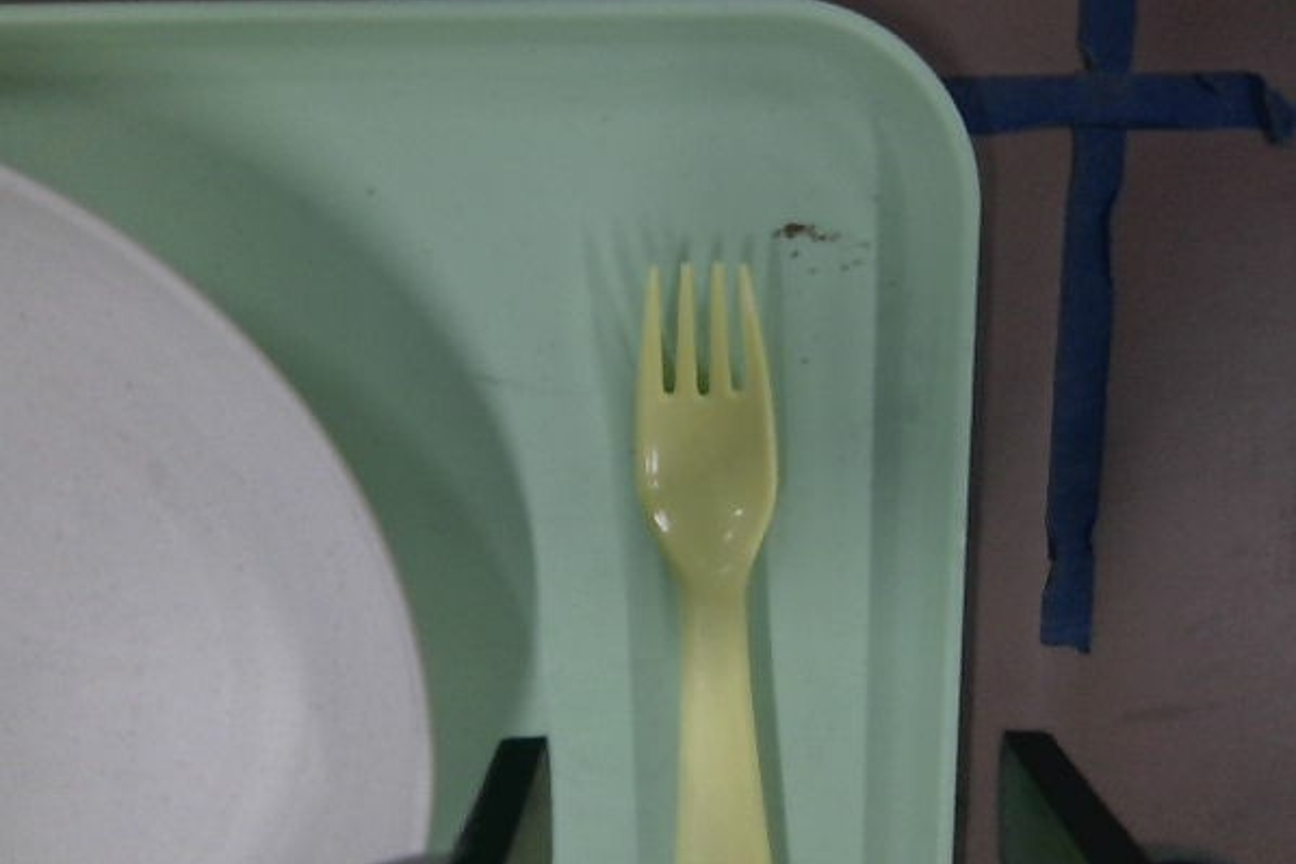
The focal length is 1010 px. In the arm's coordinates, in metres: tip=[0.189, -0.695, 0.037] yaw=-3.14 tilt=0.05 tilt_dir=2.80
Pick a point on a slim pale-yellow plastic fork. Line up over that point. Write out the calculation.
Slim pale-yellow plastic fork: at (709, 548)
Where the gripper would land: (753, 698)
Offset right in the image ≈ -0.008 m
Offset up in the image ≈ 0.030 m
Image right, in the arm's axes = (cos(yaw), sin(yaw)) = (cos(-3.14), sin(-3.14)) = (-1.000, -0.002)
Image up, in the arm's axes = (-sin(yaw), cos(yaw)) = (0.002, -1.000)
Move = offset right × image right + offset up × image up = -0.008 × (-1.000, -0.002) + 0.030 × (0.002, -1.000) = (0.008, -0.030) m
Target = tip + move = (0.189, -0.695) + (0.008, -0.030) = (0.197, -0.725) m
Distance to move = √(0.008² + (-0.030)²) = 0.031 m
Lined up before moving (within 0.02 m)? 0.031 ≥ 0.02, so no
